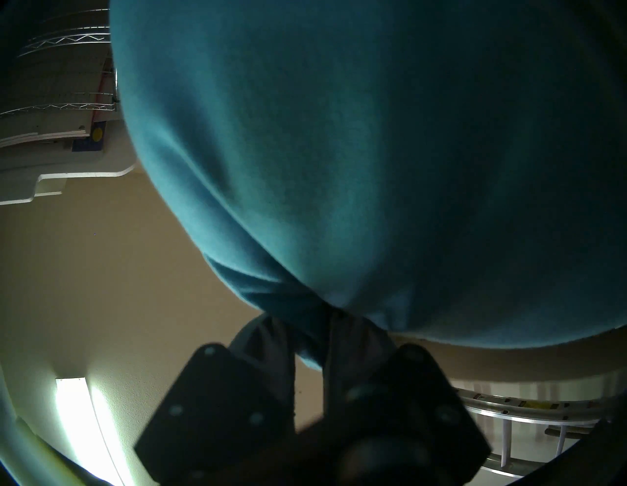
Is it point column 199, row 310 or point column 495, row 373 that's closer to the camera? Format: JSON

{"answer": "point column 495, row 373"}

Report the depth value at point column 108, row 118. [centimeters] Format: JSON

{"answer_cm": 59}

Between point column 151, row 375 and point column 512, row 372, which is at greater depth? Format: JSON

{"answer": "point column 151, row 375"}

